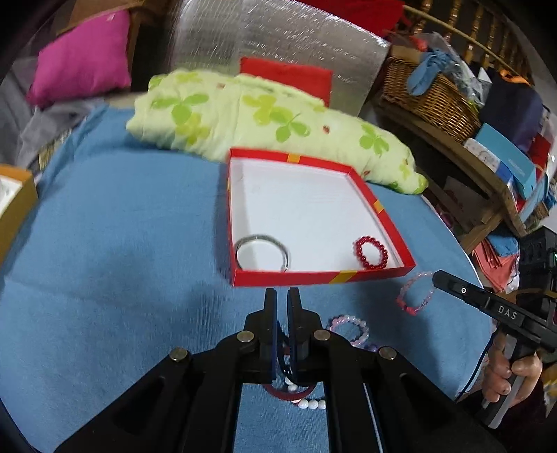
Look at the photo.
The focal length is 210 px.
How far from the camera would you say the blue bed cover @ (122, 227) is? 8.6 in.
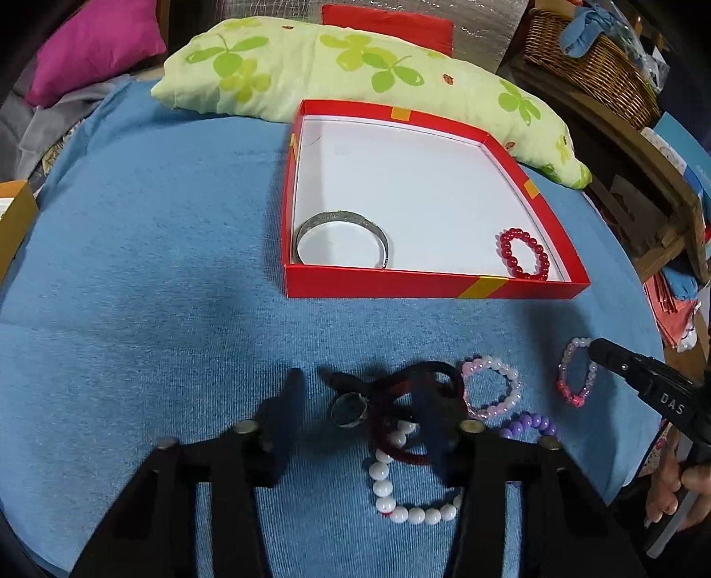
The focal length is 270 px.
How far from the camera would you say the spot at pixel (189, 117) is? 10.8 in.
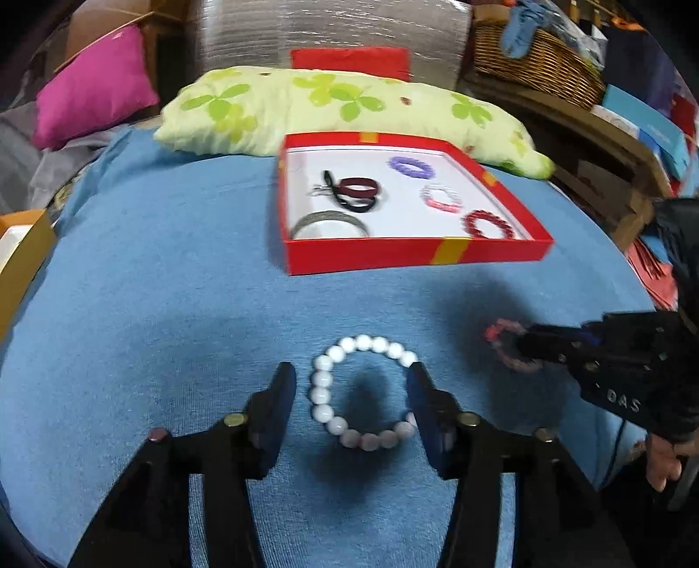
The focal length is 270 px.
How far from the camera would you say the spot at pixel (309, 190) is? 10.6 in.
